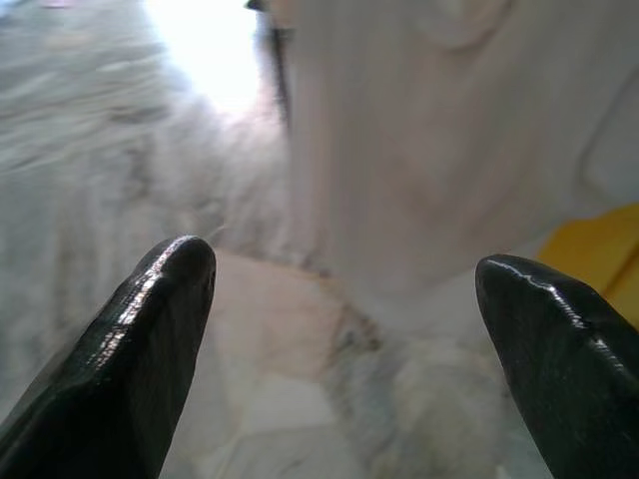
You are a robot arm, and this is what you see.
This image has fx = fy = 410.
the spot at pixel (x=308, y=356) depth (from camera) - 77 centimetres
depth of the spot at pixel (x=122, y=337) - 6 centimetres
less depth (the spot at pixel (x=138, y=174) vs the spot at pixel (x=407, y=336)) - The spot at pixel (x=407, y=336)
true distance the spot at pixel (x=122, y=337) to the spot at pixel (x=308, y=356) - 74 centimetres
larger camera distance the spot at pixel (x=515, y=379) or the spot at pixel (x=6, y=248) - The spot at pixel (x=6, y=248)
